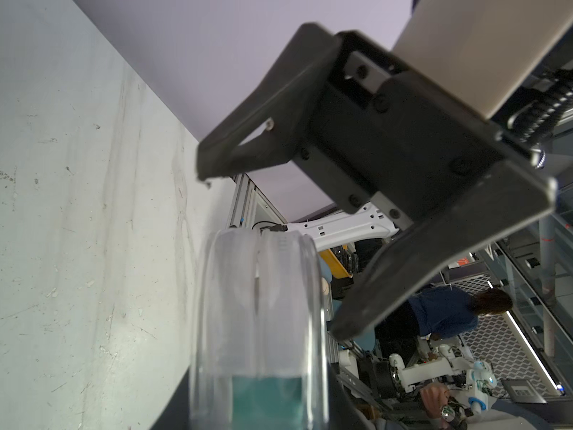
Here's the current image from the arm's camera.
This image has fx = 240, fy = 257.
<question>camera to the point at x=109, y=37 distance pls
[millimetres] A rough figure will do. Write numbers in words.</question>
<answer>four hundred eighty-nine millimetres</answer>
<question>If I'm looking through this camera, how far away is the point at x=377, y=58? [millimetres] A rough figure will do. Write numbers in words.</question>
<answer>one hundred twenty-three millimetres</answer>
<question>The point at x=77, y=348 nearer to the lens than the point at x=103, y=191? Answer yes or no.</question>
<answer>yes</answer>
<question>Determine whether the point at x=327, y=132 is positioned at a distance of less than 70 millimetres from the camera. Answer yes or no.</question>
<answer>no</answer>
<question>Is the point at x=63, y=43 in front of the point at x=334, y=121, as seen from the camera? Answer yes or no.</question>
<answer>no</answer>
